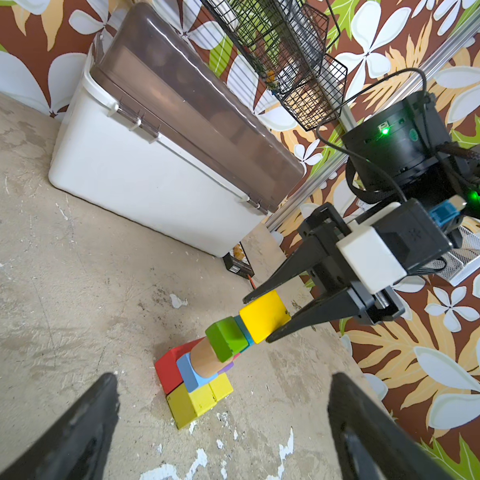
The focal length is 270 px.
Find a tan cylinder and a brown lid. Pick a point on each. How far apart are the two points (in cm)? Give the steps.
Tan cylinder: at (205, 362), depth: about 23.9 cm
Brown lid: at (149, 71), depth: about 28.5 cm
Gap across the image: about 27.6 cm
Depth gap = 28.5 - 23.9 = 4.6 cm
Distance = sqrt(gap across the image^2 + depth gap^2) = sqrt(27.6^2 + 4.6^2) = 28.0 cm
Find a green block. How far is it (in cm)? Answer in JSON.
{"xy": [229, 344], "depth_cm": 22.9}
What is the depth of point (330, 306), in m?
0.211
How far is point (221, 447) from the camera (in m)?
0.267
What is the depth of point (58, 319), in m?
0.236
